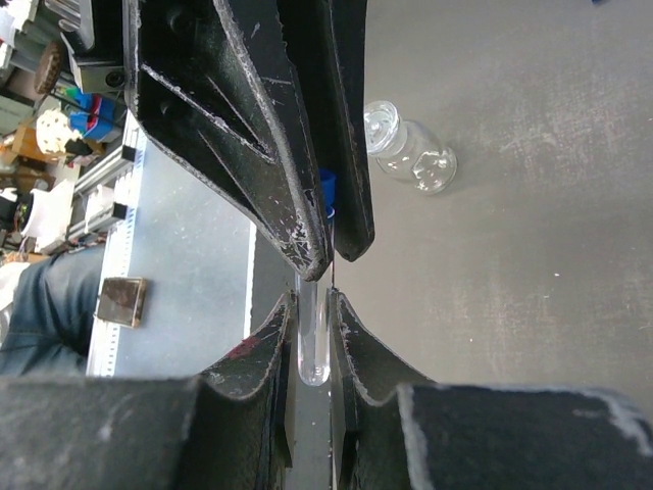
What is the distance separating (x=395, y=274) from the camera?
0.342m

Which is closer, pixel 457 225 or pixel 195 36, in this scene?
pixel 195 36

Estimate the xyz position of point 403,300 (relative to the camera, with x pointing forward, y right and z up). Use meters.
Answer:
(0.332, 0.064, -0.043)

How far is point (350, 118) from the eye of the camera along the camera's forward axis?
0.379 feet

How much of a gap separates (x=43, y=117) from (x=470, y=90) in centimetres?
409.6

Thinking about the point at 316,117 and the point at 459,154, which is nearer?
the point at 316,117

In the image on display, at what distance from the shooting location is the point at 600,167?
25.5cm

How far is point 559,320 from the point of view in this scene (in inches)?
9.98

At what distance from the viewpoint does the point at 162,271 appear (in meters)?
0.614

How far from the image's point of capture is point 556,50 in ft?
0.948

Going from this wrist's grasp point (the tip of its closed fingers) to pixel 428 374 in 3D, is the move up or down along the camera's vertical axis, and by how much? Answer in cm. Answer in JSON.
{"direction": "down", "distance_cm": 7.6}

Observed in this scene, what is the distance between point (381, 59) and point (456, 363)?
301 mm

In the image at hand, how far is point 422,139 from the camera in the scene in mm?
288

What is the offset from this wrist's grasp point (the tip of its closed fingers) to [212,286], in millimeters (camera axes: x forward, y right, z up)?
(365, -143, -29)

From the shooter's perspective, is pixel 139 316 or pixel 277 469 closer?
pixel 277 469

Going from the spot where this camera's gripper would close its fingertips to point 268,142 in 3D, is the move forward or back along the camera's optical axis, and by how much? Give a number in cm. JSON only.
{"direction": "back", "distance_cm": 4.0}

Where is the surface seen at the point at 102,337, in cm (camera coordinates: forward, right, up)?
(70.6, -39.9, -15.8)

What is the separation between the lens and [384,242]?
35.7 centimetres

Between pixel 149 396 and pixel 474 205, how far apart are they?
0.306m

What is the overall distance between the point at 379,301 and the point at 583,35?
0.248 meters

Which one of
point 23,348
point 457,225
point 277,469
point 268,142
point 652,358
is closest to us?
point 277,469

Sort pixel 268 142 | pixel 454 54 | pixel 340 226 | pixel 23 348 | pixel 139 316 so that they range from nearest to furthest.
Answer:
pixel 268 142 → pixel 340 226 → pixel 454 54 → pixel 139 316 → pixel 23 348

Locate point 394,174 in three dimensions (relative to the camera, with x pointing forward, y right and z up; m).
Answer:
(0.308, 0.052, 0.057)

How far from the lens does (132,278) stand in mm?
655

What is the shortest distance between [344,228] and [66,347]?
0.979 meters

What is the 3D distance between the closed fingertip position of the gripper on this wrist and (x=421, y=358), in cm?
19.1

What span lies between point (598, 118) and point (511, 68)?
8.0 cm
